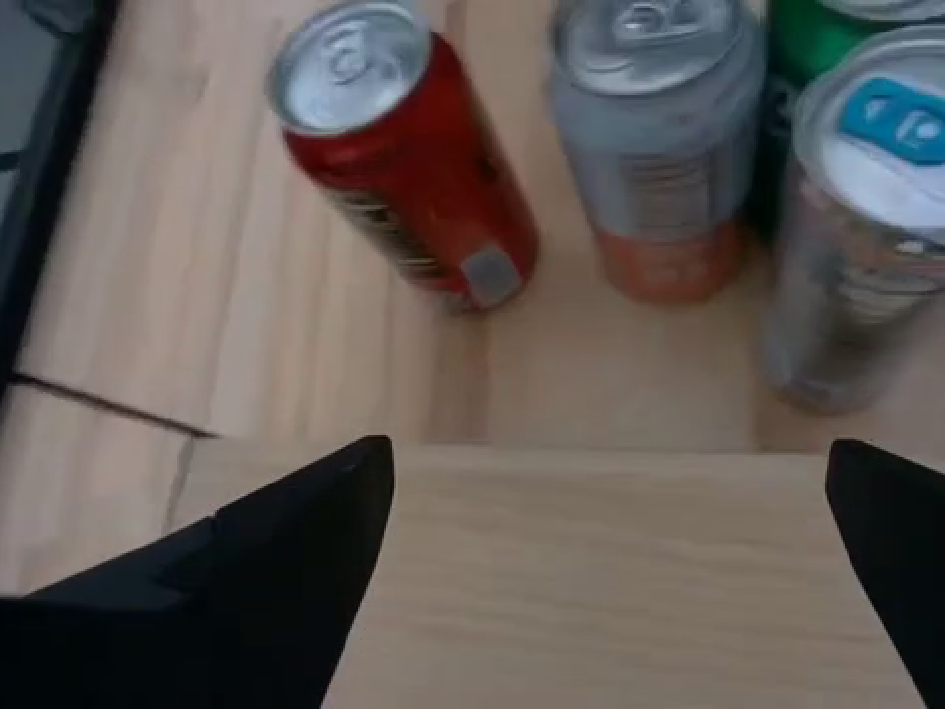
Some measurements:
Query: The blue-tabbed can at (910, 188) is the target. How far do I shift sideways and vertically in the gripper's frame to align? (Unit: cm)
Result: right: 6.2, up: 4.4
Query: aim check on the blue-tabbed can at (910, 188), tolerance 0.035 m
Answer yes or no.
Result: No
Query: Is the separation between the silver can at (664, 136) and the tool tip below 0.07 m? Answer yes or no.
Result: No
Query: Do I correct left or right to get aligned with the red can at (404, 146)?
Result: left
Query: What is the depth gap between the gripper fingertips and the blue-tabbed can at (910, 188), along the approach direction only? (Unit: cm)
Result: 3.9
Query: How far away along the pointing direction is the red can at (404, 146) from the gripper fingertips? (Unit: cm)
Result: 10.7
